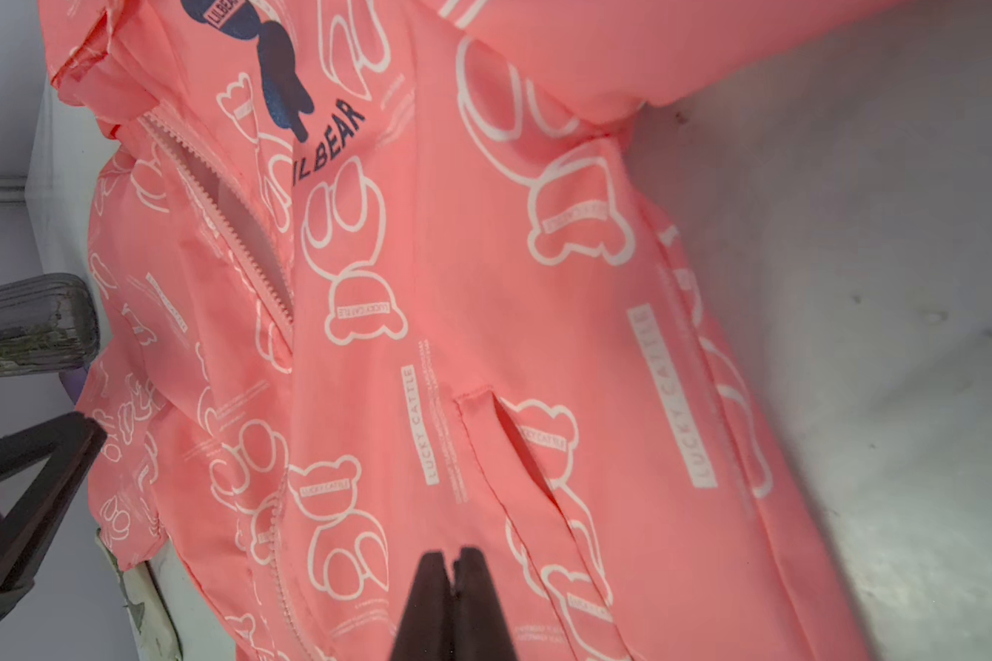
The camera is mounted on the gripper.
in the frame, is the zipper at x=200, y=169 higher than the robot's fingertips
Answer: yes
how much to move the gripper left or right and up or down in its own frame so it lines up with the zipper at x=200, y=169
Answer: 14.2 cm left, 2.3 cm up
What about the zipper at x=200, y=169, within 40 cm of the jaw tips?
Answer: yes
